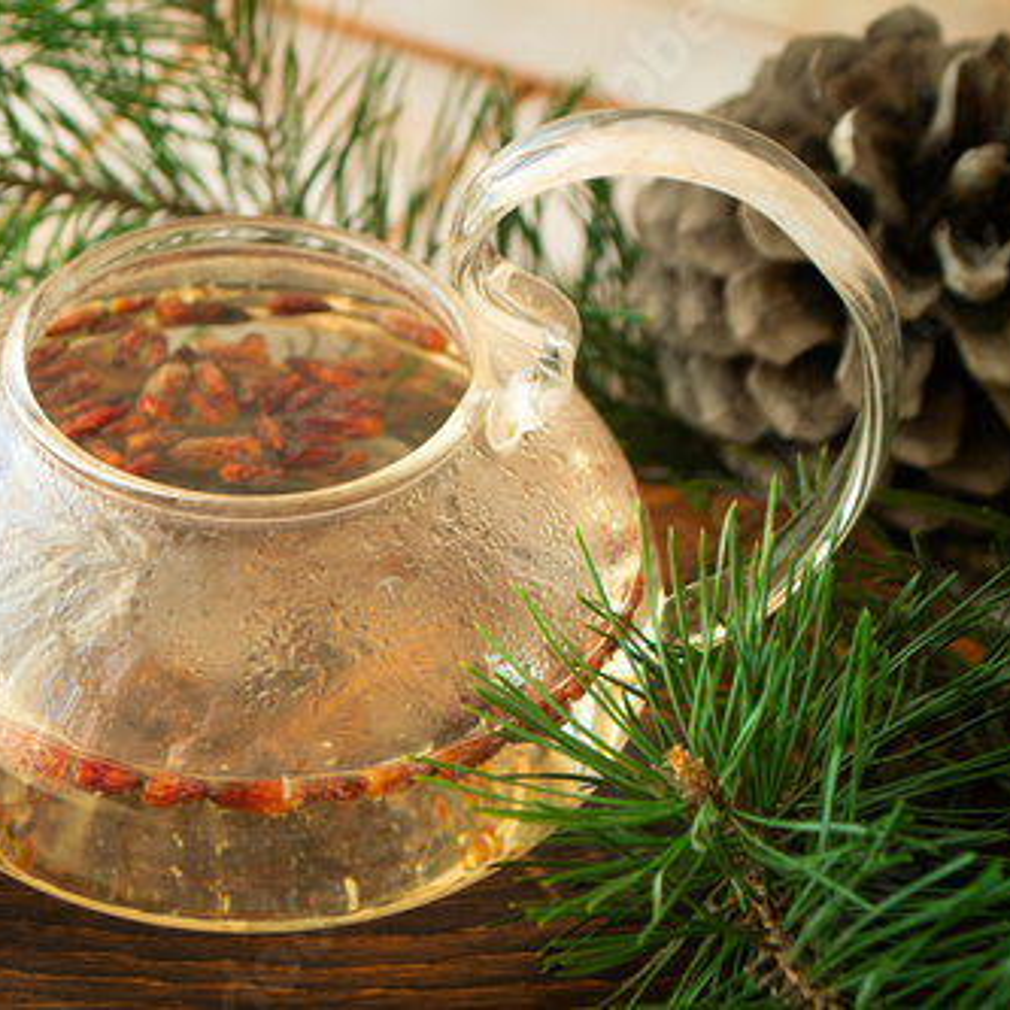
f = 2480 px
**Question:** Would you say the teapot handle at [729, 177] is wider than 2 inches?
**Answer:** Yes

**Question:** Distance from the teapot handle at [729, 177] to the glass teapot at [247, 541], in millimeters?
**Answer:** 92 millimeters

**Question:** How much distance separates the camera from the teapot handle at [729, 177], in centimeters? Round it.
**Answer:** 38 centimeters

